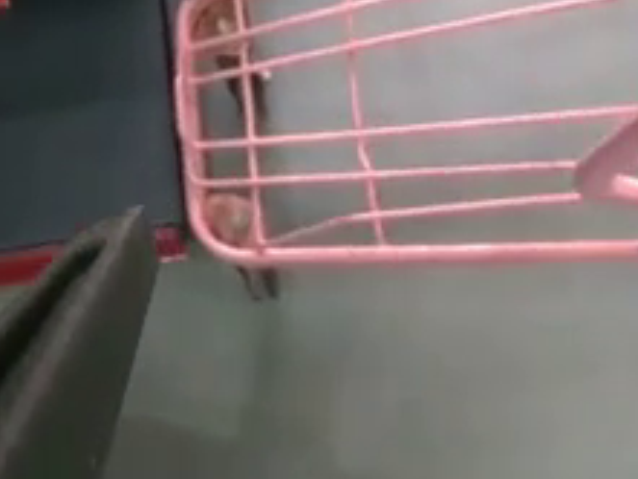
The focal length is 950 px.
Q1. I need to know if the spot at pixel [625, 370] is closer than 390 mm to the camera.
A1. no

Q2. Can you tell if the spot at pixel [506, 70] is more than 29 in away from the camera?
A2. yes

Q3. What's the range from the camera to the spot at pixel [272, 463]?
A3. 94.6 cm

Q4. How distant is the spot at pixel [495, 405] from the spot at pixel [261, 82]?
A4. 41.0 cm

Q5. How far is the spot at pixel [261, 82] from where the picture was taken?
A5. 100.4 cm

